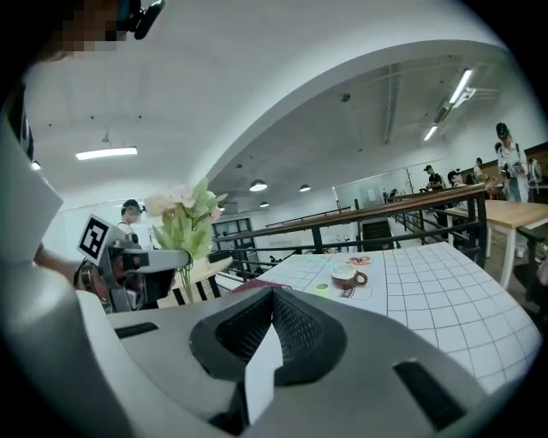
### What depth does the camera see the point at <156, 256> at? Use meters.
About 0.145 m

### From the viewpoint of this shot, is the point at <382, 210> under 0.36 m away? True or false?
False

